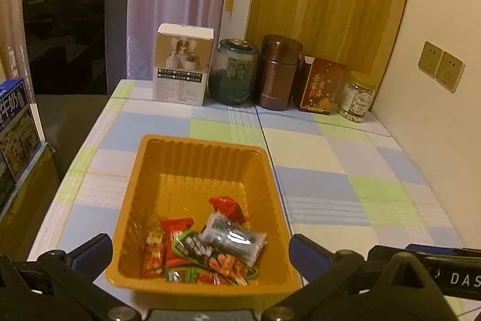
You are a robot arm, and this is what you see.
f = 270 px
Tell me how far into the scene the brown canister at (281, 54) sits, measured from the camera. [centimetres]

I'd say 62.5 cm.

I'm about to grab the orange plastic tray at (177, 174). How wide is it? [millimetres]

Around 214 mm, I'd say.

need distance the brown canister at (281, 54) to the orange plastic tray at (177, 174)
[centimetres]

That's roughly 41.8 cm.

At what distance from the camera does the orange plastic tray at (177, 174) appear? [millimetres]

The camera is 475 mm from the orange plastic tray at (177, 174).

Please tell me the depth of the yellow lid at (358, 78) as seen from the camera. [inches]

That's 26.5 in.

